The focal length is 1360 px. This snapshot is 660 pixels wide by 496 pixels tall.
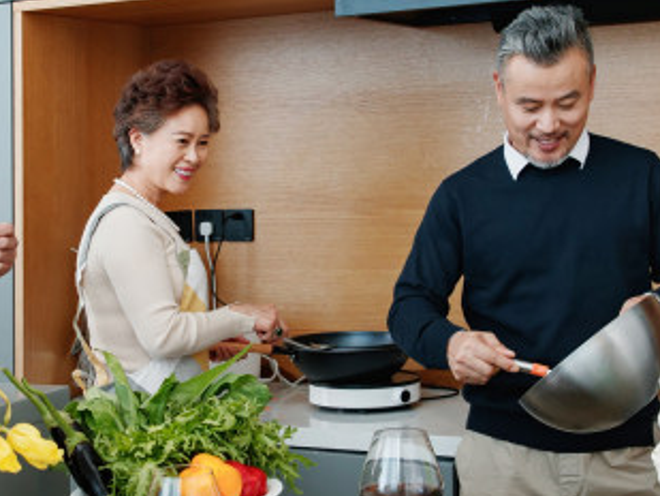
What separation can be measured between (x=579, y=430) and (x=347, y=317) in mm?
1277

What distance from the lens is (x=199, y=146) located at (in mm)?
2618

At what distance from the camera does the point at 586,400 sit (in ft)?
6.91

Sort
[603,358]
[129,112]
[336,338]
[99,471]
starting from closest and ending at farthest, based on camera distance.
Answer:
1. [99,471]
2. [603,358]
3. [129,112]
4. [336,338]

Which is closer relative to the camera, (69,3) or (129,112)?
(129,112)

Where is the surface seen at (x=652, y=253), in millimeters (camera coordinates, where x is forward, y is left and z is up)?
(2449, -573, -10)

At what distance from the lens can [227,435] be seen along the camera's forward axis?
1.55 m

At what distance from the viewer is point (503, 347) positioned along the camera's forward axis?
89.6 inches

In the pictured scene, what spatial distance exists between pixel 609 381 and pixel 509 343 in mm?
366

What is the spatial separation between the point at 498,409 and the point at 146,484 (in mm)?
1135

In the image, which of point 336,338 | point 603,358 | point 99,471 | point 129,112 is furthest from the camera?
point 336,338

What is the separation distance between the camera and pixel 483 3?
9.13ft

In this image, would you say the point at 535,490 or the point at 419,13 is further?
the point at 419,13

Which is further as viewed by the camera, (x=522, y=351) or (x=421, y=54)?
(x=421, y=54)

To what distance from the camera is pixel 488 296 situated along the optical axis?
96.9 inches

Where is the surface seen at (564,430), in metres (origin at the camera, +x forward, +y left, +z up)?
(2.24, -0.38, -0.30)

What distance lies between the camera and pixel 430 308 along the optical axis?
250 cm

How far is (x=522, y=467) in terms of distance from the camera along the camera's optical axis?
7.80ft

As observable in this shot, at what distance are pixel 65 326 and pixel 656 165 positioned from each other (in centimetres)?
156

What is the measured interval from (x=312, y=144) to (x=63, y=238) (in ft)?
2.17

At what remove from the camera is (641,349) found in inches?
81.4

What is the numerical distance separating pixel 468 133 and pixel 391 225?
0.96 feet

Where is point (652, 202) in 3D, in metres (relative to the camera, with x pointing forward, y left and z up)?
(2.43, -0.57, 0.08)
